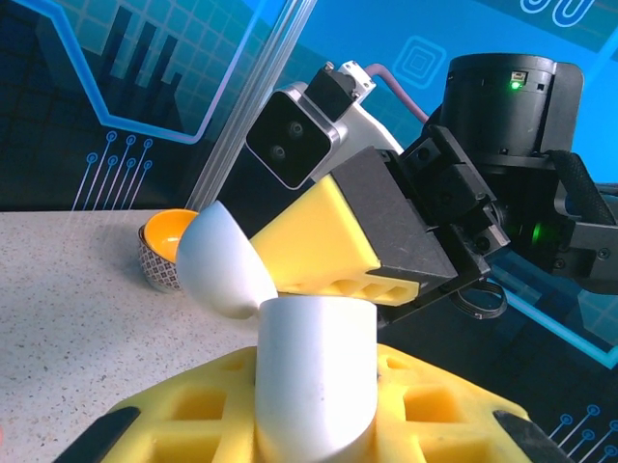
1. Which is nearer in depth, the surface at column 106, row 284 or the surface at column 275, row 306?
The surface at column 275, row 306
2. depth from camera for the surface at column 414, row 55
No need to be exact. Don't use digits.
Sixty-six centimetres
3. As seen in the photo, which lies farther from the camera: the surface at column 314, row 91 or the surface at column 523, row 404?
The surface at column 523, row 404
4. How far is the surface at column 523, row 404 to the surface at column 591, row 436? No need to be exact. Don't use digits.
Ten centimetres
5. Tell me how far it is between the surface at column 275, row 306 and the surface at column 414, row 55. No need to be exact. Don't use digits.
Seventy-one centimetres
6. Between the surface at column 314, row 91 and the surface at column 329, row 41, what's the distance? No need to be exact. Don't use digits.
Sixty centimetres
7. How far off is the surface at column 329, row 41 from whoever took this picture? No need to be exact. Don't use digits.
Seventy-two centimetres
